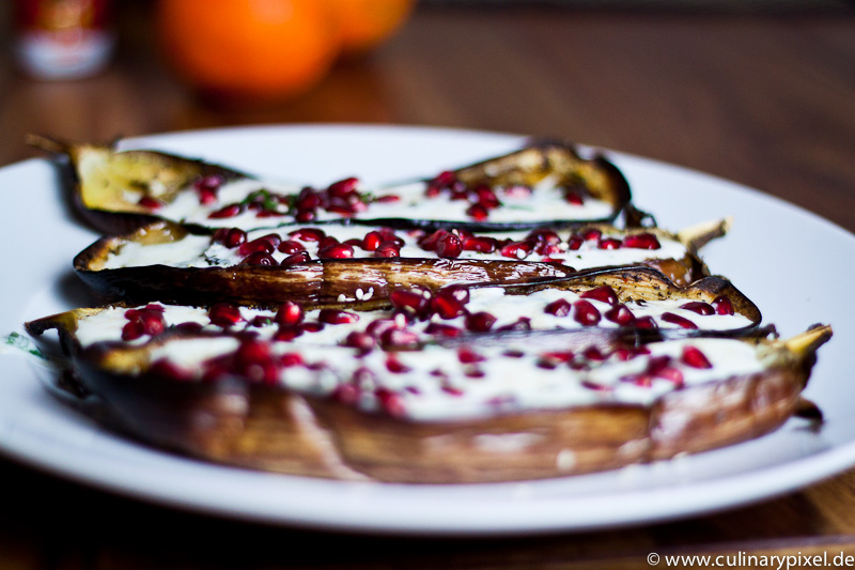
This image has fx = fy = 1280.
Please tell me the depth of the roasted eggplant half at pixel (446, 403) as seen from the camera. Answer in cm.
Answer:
~32.9 cm
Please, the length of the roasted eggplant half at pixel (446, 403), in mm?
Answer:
~185 mm
